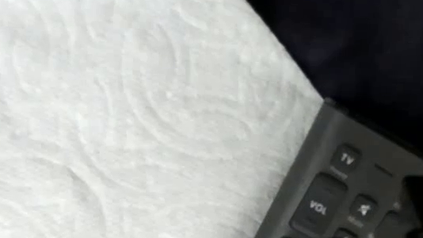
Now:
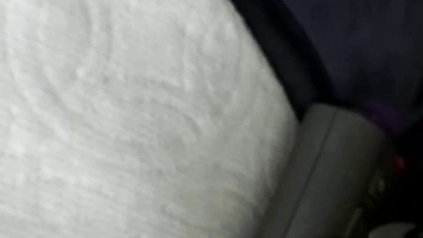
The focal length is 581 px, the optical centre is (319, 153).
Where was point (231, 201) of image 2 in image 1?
[275, 178]
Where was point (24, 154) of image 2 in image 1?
[134, 149]
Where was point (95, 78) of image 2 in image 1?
[178, 98]
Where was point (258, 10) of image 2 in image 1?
[292, 41]
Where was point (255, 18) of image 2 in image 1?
[290, 47]
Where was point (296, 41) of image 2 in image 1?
[320, 63]
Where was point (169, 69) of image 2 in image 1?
[228, 87]
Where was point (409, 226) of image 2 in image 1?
on the gripper
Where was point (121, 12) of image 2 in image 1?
[196, 50]
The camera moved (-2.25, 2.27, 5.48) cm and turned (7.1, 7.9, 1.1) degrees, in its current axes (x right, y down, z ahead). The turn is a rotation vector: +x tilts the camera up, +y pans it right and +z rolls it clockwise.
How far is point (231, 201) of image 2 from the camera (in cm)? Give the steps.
Match in image 1: (275, 178)
Lens distortion: small
Corrected for the turn = (275, 178) rotated by (-7.1, -7.9, -1.1) degrees = (193, 254)
Shift in y = 254 − 201 = 53 px
Pixels from centre = 254 − 153 = 101 px
Depth = (focal length × move down − pixels from centre × move ahead) ÷ shift = (581 × 2.27 − 101 × 5.48) ÷ 53 = (1318.87 − 553.48) ÷ 53 = 765.39 ÷ 53 = 14.4 cm
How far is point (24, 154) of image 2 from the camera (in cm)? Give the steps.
Match in image 1: (134, 149)
Lens distortion: small
Corrected for the turn = (134, 149) rotated by (-7.1, -7.9, -1.1) degrees = (40, 228)
Shift in y = 228 − 154 = 74 px
Pixels from centre = 228 − 153 = 75 px
Depth = (focal length × move down − pixels from centre × move ahead) ÷ shift = (581 × 2.27 − 75 × 5.48) ÷ 74 = (1318.87 − 411) ÷ 74 = 907.87 ÷ 74 = 12.3 cm
